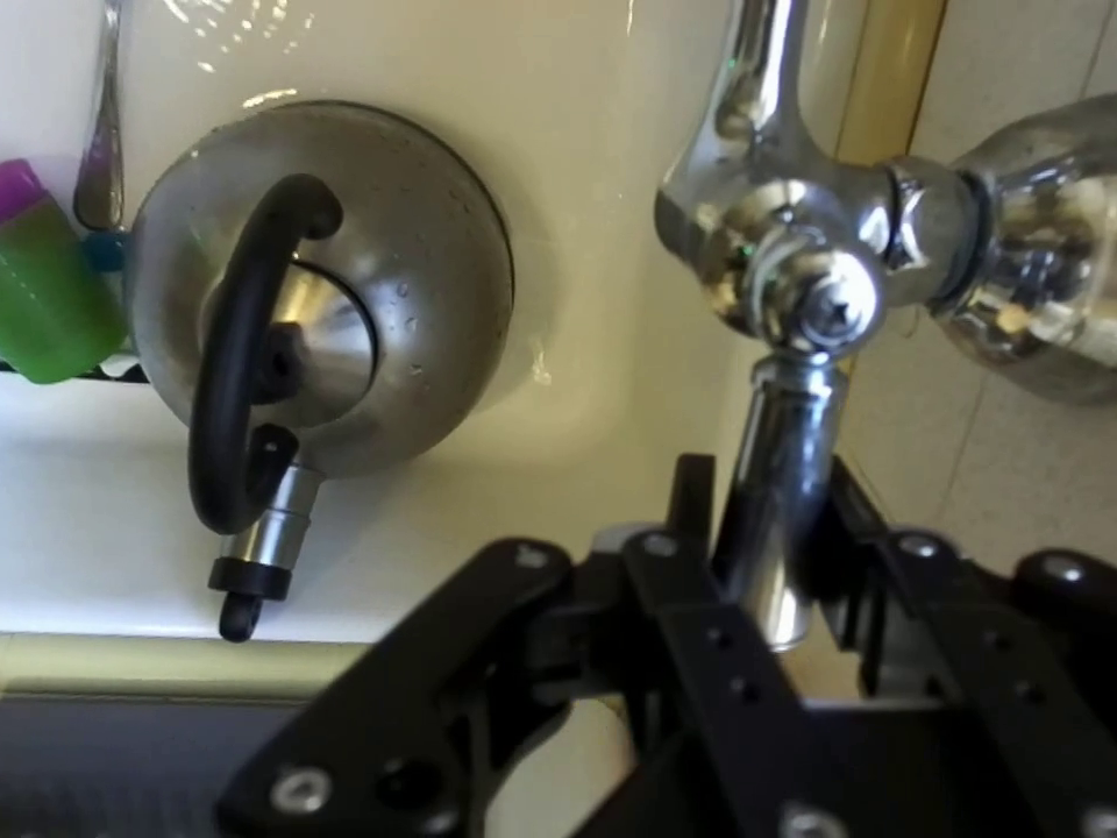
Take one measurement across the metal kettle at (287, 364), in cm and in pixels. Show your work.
True span ≈ 17.4 cm
Opposite edges: (165, 401), (512, 299)
Apparent span = sqrt((512 - 165)^2 + (401 - 299)^2) = 362 px
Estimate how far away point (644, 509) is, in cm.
46.8
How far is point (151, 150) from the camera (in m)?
0.46
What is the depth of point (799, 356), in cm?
13.5
